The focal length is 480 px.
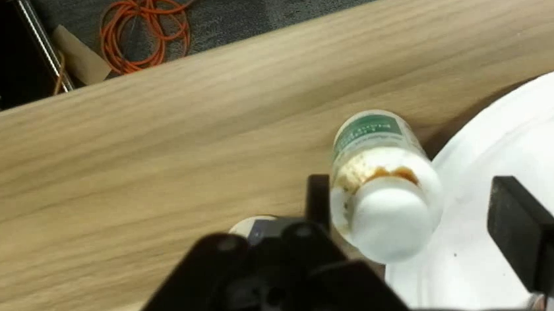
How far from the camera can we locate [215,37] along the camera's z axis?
4.418 ft

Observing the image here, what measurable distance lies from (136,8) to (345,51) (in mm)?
1239

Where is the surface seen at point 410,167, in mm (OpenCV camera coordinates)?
(47, 4, 166)

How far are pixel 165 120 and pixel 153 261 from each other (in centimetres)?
8.0

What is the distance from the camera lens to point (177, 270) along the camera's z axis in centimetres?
11.0

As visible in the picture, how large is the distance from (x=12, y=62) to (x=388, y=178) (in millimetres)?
1380

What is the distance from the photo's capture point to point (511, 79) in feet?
0.739

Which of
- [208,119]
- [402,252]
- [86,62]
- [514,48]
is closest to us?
[402,252]

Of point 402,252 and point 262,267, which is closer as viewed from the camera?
point 262,267

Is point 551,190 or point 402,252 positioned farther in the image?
point 551,190

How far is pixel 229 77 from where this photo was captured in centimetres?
24.4

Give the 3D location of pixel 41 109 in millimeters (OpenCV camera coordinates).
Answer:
(-121, -24, 262)

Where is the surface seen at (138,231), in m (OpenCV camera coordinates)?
(-0.074, 0.041, 0.274)

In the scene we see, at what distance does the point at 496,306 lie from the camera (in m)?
0.256

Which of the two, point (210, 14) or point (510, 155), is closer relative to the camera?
point (510, 155)

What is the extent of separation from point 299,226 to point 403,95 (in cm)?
13.3

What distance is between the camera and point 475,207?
0.242m

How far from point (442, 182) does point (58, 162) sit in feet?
0.650

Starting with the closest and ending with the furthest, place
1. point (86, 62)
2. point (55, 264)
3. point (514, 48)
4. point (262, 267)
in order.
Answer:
point (262, 267) → point (514, 48) → point (55, 264) → point (86, 62)

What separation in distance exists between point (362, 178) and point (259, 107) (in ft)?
0.317

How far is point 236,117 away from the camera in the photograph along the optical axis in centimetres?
24.9

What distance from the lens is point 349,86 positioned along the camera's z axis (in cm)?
23.7

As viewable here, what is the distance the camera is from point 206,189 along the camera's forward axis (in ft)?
0.860
